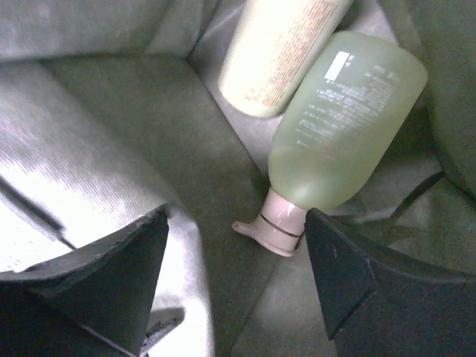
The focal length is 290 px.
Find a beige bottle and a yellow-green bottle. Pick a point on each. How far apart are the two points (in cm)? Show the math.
Beige bottle: at (282, 52), depth: about 21.4 cm
Yellow-green bottle: at (346, 118), depth: about 21.8 cm
Offset across the image: about 6.9 cm
Depth offset = 21.8 - 21.4 = 0.4 cm
Straight-line distance = sqrt(offset across the image^2 + depth offset^2) = sqrt(6.9^2 + 0.4^2) = 6.9 cm
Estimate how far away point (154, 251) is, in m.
0.13
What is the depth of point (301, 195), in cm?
23.5
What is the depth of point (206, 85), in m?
0.30
